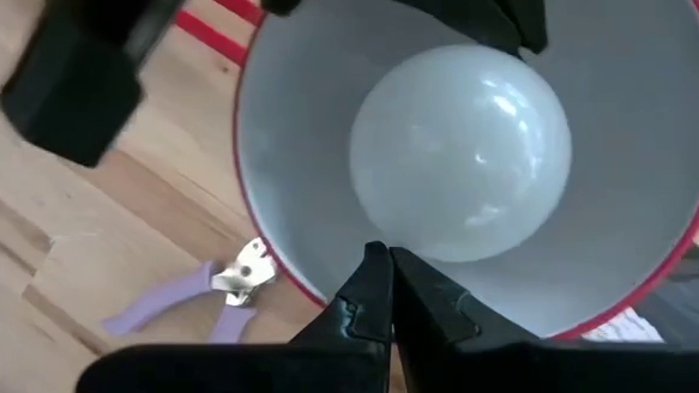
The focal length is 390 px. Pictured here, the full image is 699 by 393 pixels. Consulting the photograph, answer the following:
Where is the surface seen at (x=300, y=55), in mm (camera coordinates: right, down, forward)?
(-17, -49, 136)

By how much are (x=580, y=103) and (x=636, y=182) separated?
0.03 m

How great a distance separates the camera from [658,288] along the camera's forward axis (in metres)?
0.20

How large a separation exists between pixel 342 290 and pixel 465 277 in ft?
0.22

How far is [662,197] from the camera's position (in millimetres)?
116

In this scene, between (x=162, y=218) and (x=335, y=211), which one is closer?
(x=335, y=211)

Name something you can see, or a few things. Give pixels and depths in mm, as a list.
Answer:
- lightbulb (461,152): 98 mm

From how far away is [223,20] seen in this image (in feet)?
0.83

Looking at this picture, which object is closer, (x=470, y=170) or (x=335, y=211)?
(x=470, y=170)

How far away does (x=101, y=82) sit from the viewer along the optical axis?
0.246ft

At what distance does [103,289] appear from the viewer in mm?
249

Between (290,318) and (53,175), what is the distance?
7.35 inches

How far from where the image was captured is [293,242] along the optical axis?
14.3 cm

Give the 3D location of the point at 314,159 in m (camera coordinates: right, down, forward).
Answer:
(-0.013, -0.014, 0.148)

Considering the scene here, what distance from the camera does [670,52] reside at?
0.367 feet

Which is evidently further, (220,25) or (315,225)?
(220,25)

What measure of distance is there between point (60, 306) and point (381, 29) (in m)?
0.26

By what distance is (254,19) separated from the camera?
249mm
